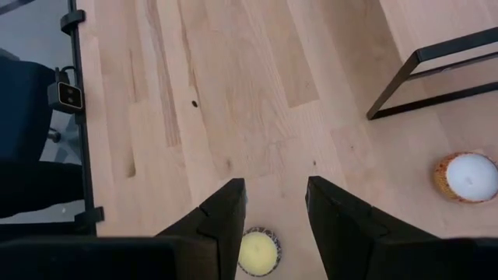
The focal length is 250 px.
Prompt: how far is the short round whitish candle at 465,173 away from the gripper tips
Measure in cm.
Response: About 30.4 cm

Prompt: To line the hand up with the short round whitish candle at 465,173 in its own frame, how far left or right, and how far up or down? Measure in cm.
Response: Right by 24.1 cm, down by 8.2 cm

